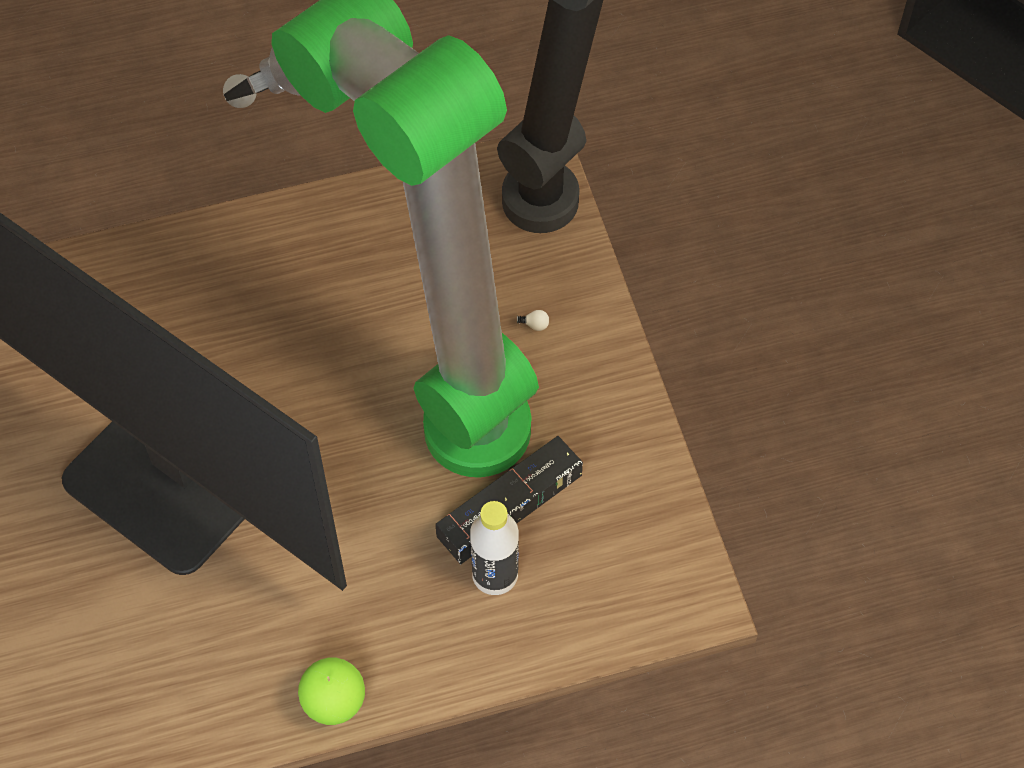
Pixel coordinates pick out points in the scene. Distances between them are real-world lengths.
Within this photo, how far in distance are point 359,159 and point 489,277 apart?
1.462m

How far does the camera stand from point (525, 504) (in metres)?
2.194

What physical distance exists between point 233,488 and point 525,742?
3.159 feet

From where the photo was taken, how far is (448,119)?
1.741 metres

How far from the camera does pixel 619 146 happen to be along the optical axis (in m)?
3.407

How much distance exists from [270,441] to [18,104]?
1.856 meters

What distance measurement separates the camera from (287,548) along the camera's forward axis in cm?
209.5

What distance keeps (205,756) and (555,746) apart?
2.880 feet

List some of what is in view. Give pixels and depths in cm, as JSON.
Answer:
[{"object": "bulb", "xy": [535, 320], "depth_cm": 233.6}, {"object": "bottle", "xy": [494, 550], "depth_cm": 206.9}]

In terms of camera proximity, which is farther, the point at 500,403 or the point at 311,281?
the point at 311,281

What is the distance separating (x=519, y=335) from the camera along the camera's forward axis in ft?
7.723

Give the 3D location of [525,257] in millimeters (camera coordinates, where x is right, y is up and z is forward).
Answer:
(18, 168, 2413)

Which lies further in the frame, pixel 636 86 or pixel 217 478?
pixel 636 86

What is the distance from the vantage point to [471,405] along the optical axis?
2130mm

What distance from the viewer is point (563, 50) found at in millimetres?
2098

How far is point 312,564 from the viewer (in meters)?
2.074

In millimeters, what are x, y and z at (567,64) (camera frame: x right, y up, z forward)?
(65, 373, 2124)
